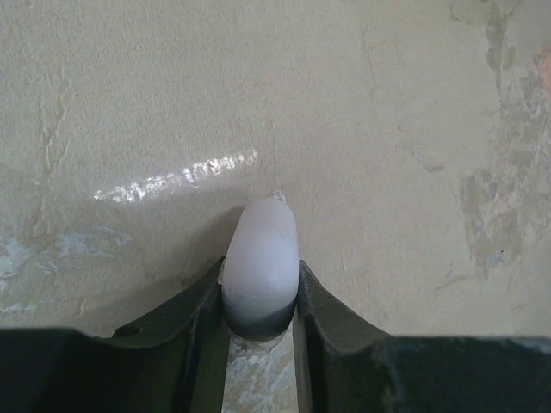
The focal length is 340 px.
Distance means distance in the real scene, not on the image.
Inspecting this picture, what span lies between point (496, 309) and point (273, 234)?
0.230 metres

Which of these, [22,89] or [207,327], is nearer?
[207,327]

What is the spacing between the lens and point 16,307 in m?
0.116

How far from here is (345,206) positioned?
188mm

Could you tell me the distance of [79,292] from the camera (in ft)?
0.409

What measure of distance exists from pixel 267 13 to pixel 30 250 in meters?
0.150

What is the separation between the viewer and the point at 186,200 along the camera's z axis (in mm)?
145

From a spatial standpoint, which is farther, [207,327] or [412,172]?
[412,172]

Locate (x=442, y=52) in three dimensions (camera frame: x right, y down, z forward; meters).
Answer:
(0.116, -0.113, 0.238)

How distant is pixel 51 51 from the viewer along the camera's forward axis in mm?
124

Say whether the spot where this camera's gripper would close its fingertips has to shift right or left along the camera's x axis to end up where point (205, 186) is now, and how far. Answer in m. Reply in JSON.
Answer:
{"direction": "left", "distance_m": 0.026}

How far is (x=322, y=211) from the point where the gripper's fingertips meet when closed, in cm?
5.0

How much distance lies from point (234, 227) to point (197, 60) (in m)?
0.077

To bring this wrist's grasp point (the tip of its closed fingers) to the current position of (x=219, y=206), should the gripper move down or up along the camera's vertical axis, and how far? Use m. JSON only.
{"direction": "up", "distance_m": 0.026}

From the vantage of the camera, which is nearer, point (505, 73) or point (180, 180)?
point (180, 180)

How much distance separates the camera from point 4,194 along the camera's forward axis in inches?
4.54

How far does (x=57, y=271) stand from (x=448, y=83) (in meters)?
0.259

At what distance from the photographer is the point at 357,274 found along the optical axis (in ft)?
0.623

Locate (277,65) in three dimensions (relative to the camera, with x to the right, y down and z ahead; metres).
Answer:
(-0.002, -0.073, 0.171)

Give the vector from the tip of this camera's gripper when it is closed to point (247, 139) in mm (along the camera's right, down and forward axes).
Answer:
(-8, -58, 13)

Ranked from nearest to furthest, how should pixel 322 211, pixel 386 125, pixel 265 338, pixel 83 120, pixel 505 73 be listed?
pixel 265 338, pixel 83 120, pixel 322 211, pixel 386 125, pixel 505 73

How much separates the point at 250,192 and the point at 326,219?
4.6 cm

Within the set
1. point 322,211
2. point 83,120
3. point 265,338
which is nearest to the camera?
point 265,338

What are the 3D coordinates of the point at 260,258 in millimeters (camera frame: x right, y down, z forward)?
(-6, 15, 103)

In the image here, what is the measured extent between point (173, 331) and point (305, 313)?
0.034 m

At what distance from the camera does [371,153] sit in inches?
7.85

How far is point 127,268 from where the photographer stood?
133 millimetres
